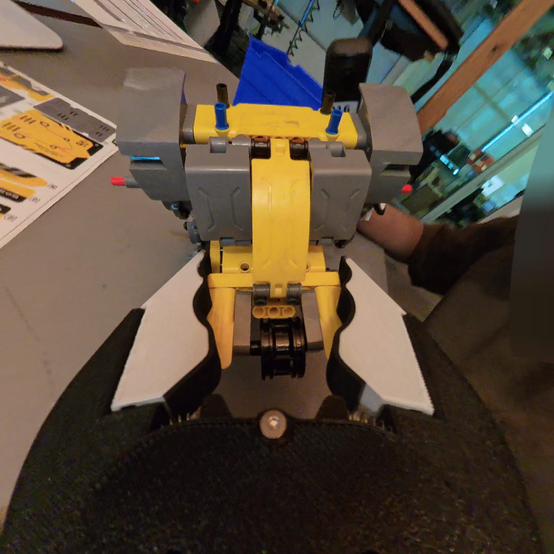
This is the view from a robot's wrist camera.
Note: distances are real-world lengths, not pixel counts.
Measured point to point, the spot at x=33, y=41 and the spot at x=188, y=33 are 3127 mm apart.
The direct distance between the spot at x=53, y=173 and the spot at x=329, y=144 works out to 209 mm.
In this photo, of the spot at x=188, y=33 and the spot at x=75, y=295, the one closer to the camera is the spot at x=75, y=295.
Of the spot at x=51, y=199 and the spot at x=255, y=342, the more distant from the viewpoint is the spot at x=51, y=199.
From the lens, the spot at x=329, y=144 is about 101 mm away.
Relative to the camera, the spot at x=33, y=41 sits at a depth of 241 mm.
